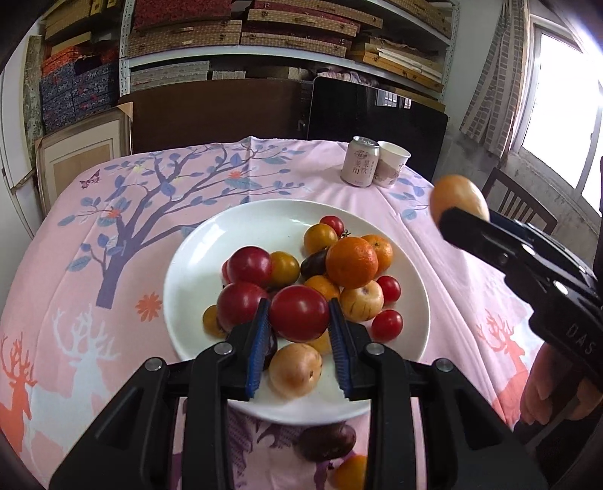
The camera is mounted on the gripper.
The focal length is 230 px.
the point at column 448, row 112 depth estimate: 1177 mm
camera depth of the point at column 386, row 157: 410 mm
which farther the point at column 355, row 333 or the point at column 429, row 293: the point at column 429, row 293
